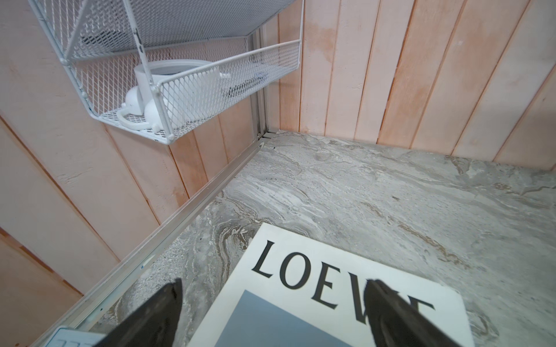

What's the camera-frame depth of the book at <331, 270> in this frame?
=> around 16.6 cm
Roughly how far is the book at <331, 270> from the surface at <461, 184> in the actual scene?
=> around 28.0 cm
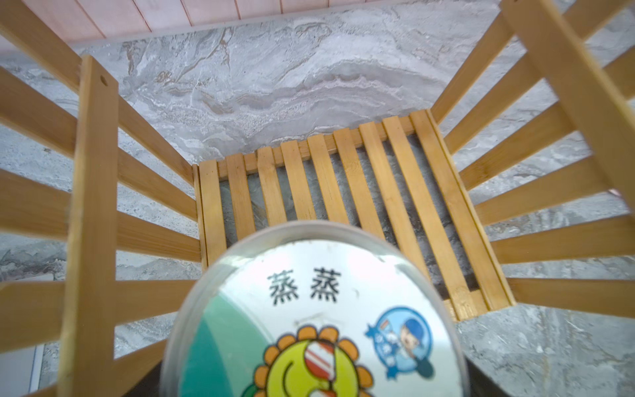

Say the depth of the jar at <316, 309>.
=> around 6.1 cm
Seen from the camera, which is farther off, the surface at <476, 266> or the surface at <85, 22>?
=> the surface at <85, 22>
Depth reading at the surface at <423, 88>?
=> around 29.4 cm
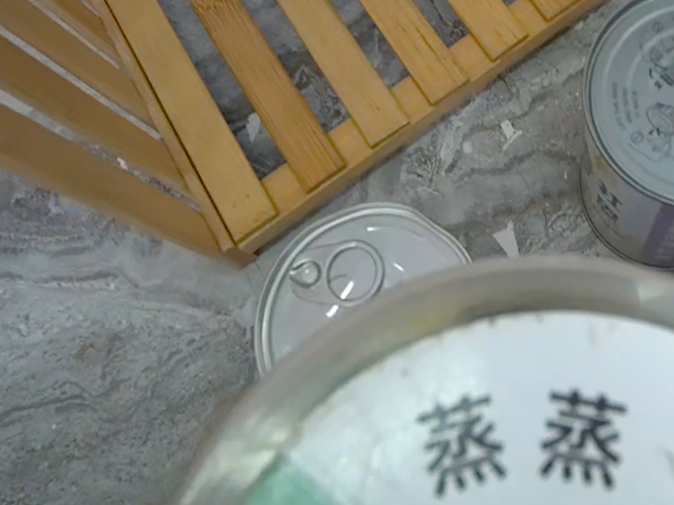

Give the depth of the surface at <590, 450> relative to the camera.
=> around 5.9 cm
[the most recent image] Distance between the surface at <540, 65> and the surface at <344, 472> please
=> around 24.2 cm
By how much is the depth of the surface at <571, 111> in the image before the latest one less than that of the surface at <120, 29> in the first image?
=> 5.6 cm
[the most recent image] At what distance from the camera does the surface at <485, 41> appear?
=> around 25.7 cm
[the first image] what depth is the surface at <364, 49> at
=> around 37.5 cm
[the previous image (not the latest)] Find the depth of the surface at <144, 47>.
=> around 31.4 cm
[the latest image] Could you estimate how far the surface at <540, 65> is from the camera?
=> around 26.9 cm
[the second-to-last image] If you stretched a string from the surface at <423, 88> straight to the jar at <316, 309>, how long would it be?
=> around 32.3 cm
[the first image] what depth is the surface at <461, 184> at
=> around 29.7 cm
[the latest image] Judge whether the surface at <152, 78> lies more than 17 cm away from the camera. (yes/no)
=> yes
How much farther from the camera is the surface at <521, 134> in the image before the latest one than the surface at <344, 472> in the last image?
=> 9.8 cm
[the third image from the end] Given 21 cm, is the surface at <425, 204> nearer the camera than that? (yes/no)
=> no
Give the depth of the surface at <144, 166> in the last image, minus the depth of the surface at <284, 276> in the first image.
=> 10.9 cm
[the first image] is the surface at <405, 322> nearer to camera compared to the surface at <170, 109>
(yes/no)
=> yes
